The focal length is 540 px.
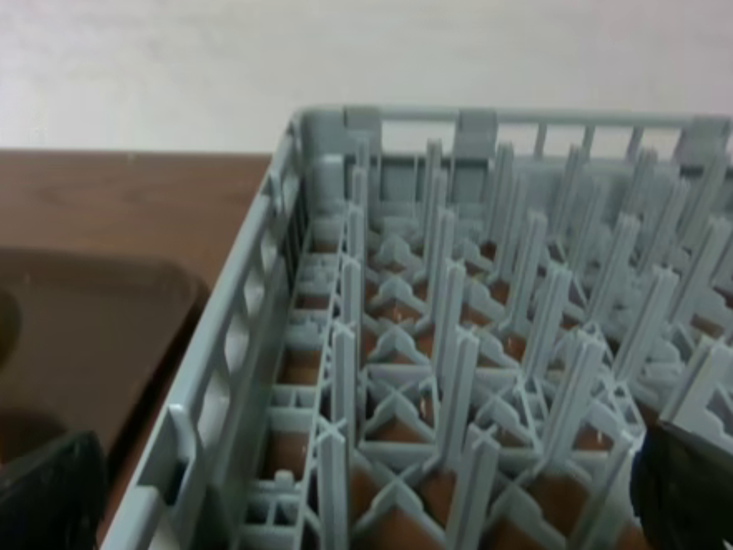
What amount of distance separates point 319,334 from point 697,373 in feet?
0.674

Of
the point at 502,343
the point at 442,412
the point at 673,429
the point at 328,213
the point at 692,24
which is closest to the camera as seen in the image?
the point at 673,429

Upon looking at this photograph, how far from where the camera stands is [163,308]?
0.383m

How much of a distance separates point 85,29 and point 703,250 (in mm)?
576

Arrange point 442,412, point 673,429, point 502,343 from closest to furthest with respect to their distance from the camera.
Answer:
1. point 673,429
2. point 442,412
3. point 502,343

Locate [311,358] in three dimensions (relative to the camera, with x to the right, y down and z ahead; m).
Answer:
(-0.035, 0.053, 0.345)

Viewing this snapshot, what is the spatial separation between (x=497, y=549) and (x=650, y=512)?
0.581 feet

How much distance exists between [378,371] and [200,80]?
395 mm

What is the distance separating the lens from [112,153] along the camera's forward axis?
0.610 metres

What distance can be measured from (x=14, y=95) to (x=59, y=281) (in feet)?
0.967

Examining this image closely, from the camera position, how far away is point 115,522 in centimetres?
15.3

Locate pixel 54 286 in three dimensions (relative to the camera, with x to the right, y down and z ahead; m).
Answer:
(-0.236, 0.009, 0.403)

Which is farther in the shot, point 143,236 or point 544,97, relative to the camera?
point 544,97

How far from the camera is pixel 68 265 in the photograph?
1.372 feet

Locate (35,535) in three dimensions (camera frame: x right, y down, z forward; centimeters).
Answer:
(-4.8, 3.8, 7.7)

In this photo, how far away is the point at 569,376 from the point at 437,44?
40.4cm

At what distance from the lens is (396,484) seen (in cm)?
25.0

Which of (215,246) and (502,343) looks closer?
(502,343)

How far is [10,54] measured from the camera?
0.547 m

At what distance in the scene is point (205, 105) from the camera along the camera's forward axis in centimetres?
57.2

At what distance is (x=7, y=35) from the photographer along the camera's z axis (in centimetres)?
53.7

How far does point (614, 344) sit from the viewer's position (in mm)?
354

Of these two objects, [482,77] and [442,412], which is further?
[482,77]
